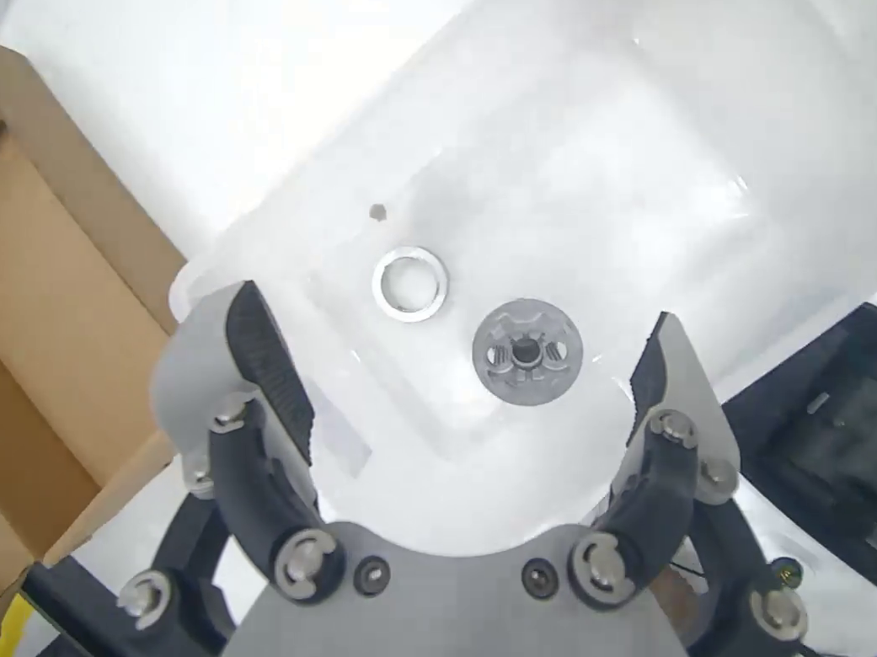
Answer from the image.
**What's the actual width across the dull grey cast-metal hub (cm)? Tell me briefly.**
Looks like 5.5 cm.

**At what distance from the camera does the dull grey cast-metal hub appear (cm)? Answer in a sentence.**
The dull grey cast-metal hub sits about 20.4 cm away.

